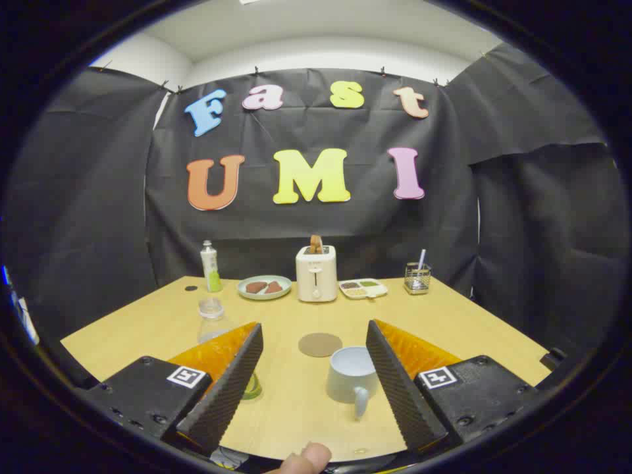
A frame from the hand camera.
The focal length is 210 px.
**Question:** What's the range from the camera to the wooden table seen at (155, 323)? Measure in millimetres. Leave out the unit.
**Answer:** 393

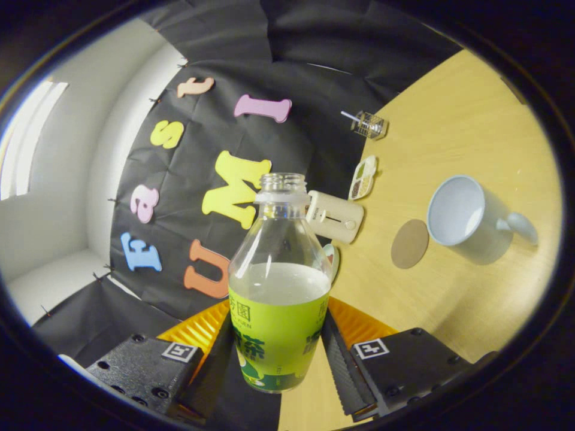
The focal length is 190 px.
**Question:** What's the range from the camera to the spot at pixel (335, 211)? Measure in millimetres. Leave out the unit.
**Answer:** 526

